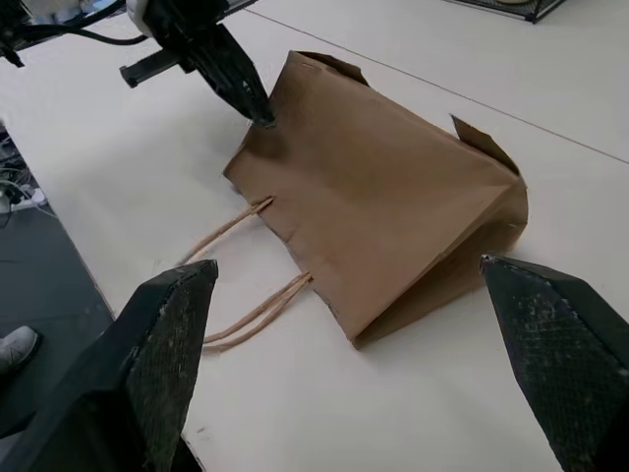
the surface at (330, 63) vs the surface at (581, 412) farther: surface at (330, 63)
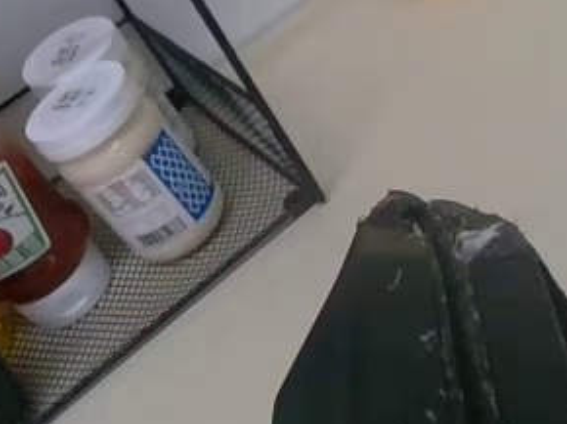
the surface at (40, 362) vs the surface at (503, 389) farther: surface at (40, 362)
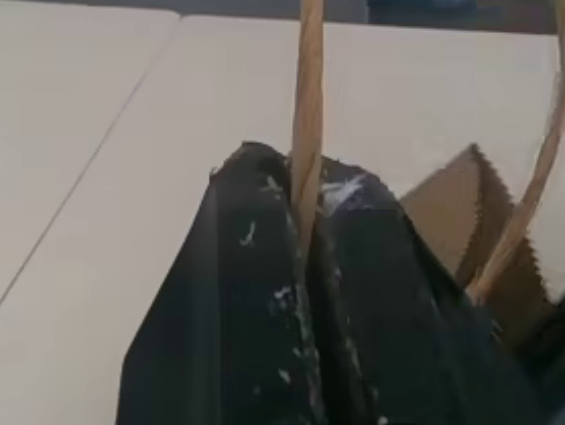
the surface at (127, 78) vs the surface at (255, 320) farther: surface at (127, 78)
